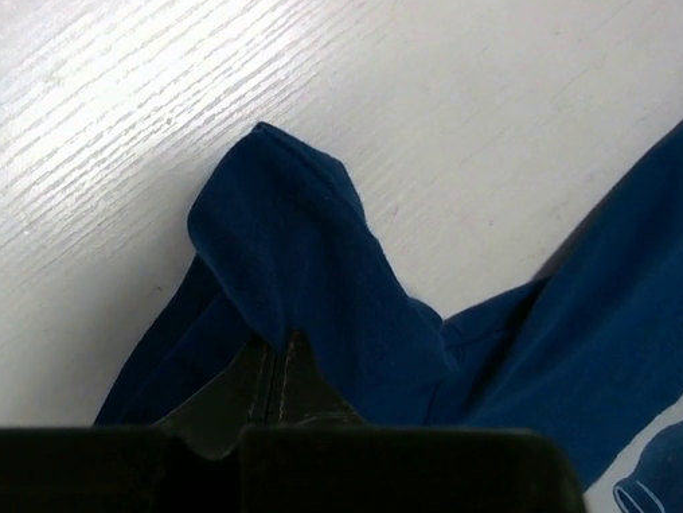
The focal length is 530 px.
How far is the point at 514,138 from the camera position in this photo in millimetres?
196

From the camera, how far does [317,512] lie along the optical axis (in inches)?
1.20

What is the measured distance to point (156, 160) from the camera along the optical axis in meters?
0.159

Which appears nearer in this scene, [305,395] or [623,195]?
[305,395]

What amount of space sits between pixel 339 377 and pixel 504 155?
100 mm

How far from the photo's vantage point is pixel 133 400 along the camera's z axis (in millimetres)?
161

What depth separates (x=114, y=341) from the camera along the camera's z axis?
16.4cm

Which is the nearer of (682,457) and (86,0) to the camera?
(86,0)

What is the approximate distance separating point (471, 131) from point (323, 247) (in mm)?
72

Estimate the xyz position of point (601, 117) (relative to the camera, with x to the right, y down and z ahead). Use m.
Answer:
(0.097, -0.052, 0.207)

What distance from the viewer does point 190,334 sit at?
0.160 metres

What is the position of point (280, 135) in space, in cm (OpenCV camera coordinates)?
(-1.9, -3.7, 16.4)

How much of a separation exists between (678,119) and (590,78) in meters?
0.045

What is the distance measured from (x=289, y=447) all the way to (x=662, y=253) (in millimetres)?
224

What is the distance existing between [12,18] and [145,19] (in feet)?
0.117

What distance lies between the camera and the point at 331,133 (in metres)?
0.175

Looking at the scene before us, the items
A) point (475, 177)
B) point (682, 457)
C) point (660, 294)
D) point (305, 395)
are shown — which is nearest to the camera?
point (305, 395)

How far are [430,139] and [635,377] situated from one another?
139mm

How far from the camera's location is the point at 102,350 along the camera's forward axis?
0.534 feet

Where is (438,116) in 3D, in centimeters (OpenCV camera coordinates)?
(3.3, -4.8, 18.6)

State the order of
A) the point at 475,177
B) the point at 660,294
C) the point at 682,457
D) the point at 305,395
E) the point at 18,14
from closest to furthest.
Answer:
the point at 305,395 < the point at 18,14 < the point at 475,177 < the point at 660,294 < the point at 682,457

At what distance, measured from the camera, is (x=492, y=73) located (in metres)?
0.189
